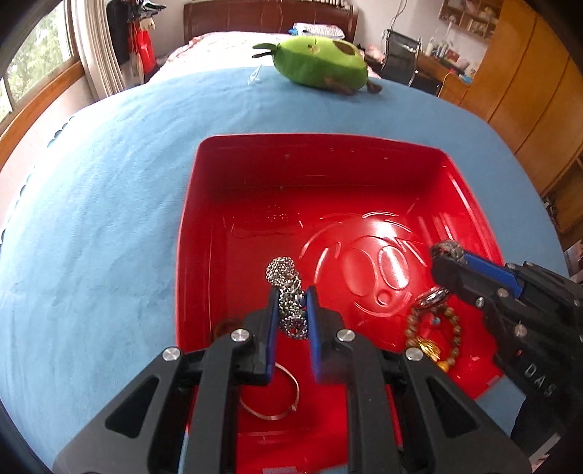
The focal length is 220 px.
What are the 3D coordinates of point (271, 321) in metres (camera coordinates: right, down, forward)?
(-0.009, 0.034, 0.090)

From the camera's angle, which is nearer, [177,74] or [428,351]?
[428,351]

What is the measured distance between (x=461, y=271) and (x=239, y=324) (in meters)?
0.151

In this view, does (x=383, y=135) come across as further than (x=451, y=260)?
Yes

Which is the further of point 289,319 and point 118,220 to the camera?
point 118,220

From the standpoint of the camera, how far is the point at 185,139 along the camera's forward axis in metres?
0.250

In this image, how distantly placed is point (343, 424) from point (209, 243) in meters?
0.187

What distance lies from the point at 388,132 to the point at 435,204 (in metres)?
0.148

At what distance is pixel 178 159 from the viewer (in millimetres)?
231

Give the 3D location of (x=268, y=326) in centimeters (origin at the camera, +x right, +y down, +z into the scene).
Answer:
(-1.0, 3.5, 8.6)

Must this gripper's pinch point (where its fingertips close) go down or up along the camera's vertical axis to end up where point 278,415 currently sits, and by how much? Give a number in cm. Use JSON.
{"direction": "down", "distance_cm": 9.4}

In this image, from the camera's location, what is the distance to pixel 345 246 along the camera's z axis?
0.200m

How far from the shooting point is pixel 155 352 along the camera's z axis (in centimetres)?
13.7

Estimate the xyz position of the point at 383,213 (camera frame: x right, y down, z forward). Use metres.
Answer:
(0.097, -0.028, 0.223)

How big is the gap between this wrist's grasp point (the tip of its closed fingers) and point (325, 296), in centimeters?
5.5

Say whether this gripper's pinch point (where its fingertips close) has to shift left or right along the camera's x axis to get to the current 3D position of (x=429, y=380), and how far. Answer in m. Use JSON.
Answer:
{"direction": "right", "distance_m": 0.045}

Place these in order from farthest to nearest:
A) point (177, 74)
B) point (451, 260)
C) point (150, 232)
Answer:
point (177, 74)
point (150, 232)
point (451, 260)

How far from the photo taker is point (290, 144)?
0.583ft

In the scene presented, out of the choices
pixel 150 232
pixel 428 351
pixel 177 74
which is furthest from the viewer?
pixel 177 74

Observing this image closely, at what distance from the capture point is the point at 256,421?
12.3 centimetres

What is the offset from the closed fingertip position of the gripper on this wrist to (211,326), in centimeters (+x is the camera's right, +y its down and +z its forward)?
(-6.1, 3.0, 2.1)

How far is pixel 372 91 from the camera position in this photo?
365 mm

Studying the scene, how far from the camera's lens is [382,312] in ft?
0.569

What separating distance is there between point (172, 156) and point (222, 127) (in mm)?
80

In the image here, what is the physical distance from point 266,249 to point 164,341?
0.117 metres

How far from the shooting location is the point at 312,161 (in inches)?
7.76

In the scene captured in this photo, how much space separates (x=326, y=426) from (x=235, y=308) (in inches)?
4.68
